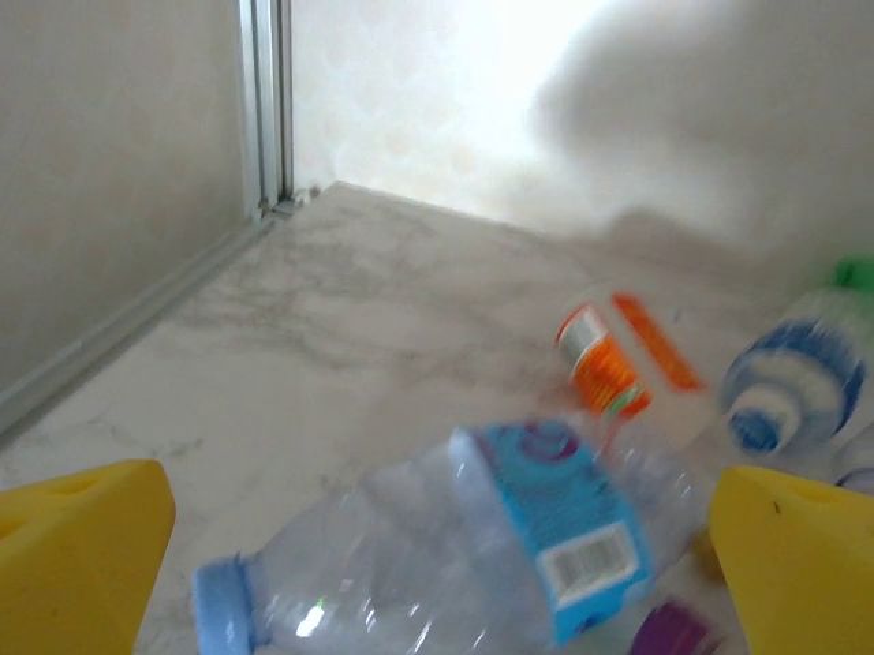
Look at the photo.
Distance from the end of the fingers to the bottle seen at (x=505, y=539), please.
a. 30 centimetres
b. 19 centimetres
c. 12 centimetres
c
